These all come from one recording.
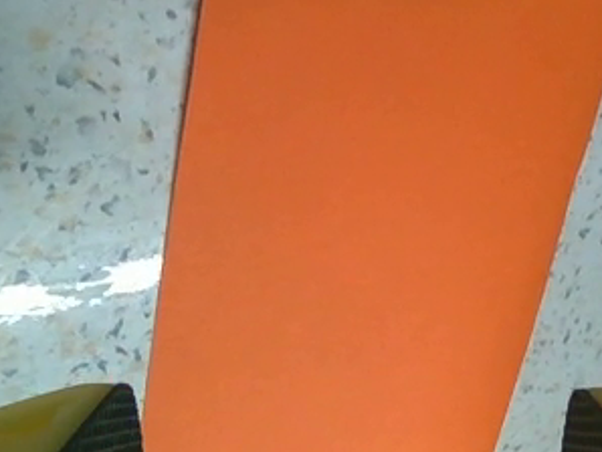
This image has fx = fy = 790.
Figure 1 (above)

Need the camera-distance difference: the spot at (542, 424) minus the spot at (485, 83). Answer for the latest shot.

about 7.4 cm

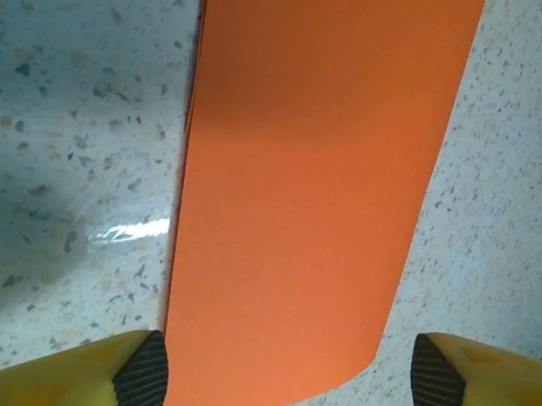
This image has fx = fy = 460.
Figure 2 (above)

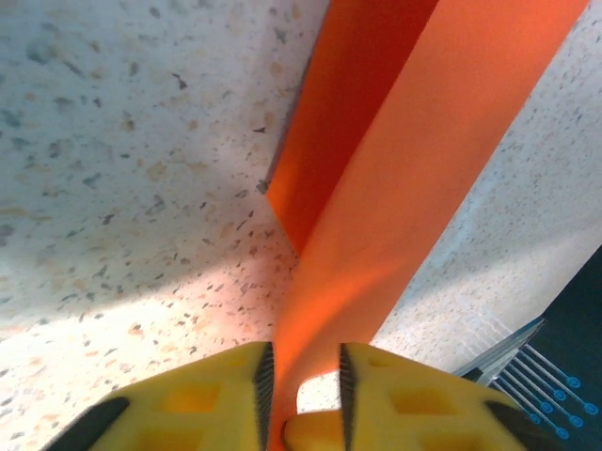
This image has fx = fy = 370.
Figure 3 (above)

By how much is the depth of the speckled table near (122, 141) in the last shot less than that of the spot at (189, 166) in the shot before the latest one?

4.2 cm

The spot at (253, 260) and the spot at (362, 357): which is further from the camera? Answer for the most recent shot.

the spot at (253, 260)

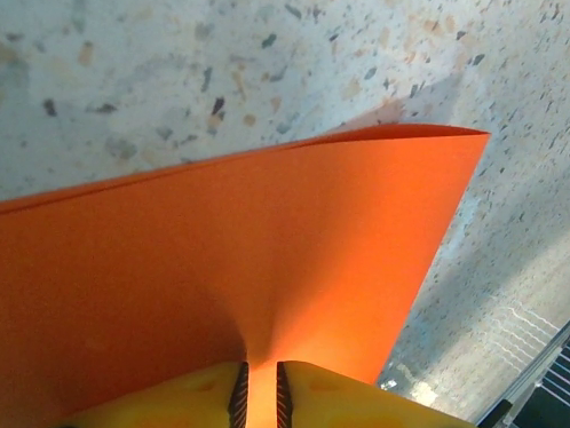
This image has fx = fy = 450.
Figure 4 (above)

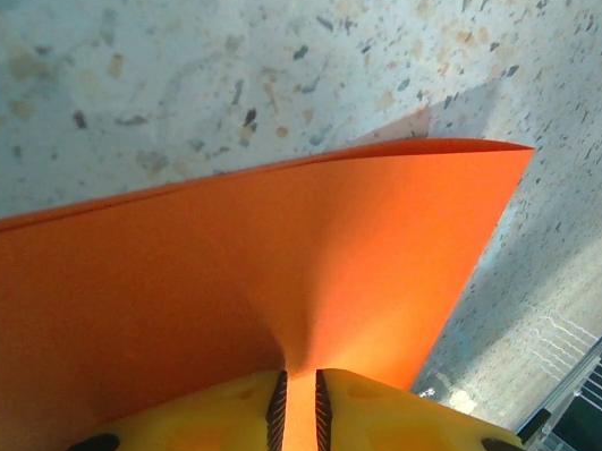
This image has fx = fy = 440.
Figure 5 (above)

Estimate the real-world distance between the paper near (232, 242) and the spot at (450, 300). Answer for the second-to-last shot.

about 12.6 cm

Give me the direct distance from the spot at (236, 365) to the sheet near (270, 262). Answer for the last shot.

about 2.2 cm

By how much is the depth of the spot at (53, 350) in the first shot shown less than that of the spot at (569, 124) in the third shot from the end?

5.4 cm

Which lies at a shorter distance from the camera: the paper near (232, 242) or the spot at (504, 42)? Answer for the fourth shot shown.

the paper near (232, 242)

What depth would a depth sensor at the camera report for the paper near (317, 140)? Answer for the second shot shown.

about 13.4 cm

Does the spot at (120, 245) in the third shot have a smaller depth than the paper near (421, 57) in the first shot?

yes

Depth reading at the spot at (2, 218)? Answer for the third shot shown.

about 6.5 cm

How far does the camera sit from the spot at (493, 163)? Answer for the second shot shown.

about 21.2 cm

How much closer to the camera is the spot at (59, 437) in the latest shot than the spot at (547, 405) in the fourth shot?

65.9 cm

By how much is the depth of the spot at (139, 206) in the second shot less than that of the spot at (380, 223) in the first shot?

6.0 cm

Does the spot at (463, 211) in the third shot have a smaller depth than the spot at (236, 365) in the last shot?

no

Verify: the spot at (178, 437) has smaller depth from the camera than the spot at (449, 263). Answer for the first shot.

yes

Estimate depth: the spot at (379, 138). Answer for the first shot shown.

about 15.7 cm

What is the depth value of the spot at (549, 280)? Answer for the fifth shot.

about 20.8 cm

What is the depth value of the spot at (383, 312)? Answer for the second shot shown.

about 20.3 cm

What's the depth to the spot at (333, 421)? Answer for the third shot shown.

about 12.7 cm

